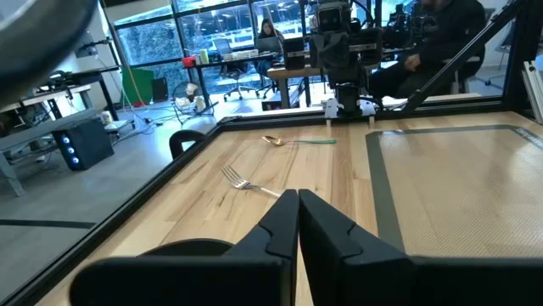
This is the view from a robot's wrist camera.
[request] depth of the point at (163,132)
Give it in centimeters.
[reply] about 411.9 cm
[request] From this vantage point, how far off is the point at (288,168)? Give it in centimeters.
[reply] about 54.2 cm
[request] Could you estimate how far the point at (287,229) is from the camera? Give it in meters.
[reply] about 0.071 m
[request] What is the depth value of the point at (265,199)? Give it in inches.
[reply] about 17.8 in
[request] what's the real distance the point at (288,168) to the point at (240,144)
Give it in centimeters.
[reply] about 21.1 cm
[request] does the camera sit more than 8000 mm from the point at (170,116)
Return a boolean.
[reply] false
